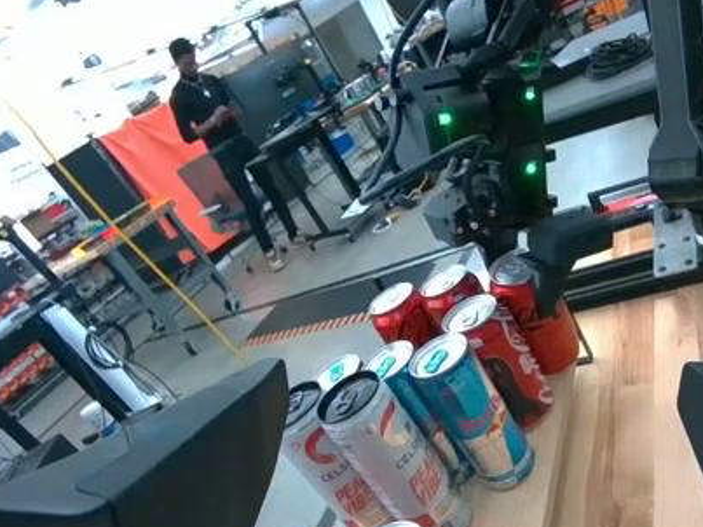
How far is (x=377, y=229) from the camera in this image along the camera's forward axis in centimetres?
438.4

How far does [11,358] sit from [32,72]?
11.227 feet

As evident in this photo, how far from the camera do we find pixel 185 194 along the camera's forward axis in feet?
17.17

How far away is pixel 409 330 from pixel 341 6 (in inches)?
212.27

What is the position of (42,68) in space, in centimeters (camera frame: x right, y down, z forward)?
(-270.4, -172.0, 550.3)

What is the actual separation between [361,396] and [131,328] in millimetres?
5013

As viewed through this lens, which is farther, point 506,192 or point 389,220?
point 389,220

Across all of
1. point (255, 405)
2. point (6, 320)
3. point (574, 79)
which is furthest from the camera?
point (6, 320)

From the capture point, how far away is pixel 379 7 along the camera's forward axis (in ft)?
17.92

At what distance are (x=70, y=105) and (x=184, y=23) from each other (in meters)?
1.29

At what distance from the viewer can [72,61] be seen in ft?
18.30

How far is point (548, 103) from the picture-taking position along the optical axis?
105.6 centimetres

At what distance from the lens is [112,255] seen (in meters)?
4.35

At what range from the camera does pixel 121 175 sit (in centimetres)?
509.4

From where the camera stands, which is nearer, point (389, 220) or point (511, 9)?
point (511, 9)

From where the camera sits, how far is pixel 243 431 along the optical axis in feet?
0.29

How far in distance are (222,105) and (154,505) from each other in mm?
4399

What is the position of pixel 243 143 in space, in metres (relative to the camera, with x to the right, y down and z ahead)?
(-0.786, -0.889, 4.421)

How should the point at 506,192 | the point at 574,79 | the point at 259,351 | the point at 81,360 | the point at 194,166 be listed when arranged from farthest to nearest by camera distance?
1. the point at 194,166
2. the point at 259,351
3. the point at 81,360
4. the point at 574,79
5. the point at 506,192

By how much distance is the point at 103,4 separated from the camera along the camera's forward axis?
557.0cm

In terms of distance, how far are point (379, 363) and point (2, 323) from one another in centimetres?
304.9

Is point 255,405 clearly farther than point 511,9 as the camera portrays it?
No

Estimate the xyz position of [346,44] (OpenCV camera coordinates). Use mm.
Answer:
(-28, -2043, 5415)
